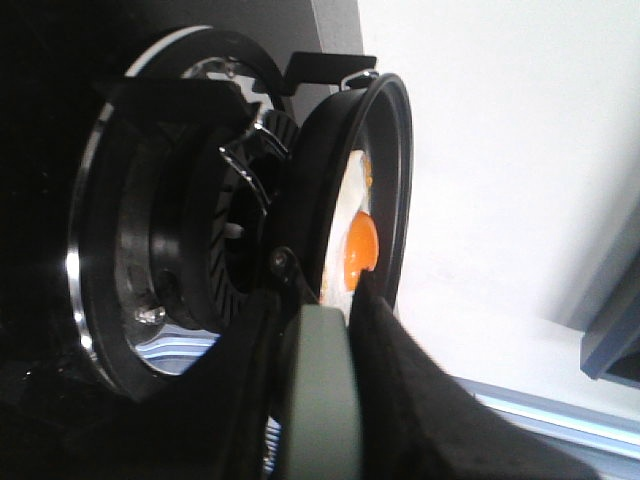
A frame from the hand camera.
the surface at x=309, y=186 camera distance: 16.1 centimeters
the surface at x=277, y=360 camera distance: 10.4 centimeters
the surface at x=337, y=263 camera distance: 22.6 centimeters
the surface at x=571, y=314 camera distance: 77.1 centimeters
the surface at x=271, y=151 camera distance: 21.0 centimeters
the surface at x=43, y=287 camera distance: 16.5 centimeters
